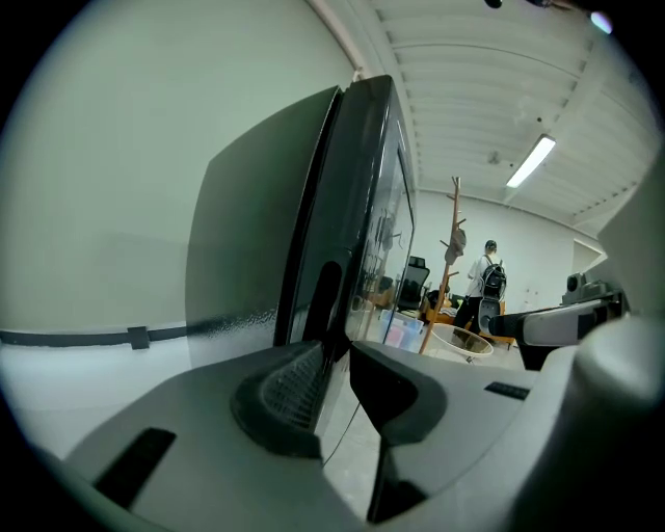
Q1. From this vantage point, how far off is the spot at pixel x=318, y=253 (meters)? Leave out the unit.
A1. 0.102

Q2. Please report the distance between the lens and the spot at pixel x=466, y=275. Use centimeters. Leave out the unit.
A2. 261.2

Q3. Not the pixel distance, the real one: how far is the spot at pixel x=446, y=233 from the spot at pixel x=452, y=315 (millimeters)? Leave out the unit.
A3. 1676

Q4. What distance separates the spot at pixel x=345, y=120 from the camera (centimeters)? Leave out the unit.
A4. 9.8

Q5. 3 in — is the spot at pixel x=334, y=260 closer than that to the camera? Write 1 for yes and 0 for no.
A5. 0

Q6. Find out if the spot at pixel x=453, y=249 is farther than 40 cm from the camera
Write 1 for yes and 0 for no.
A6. 1

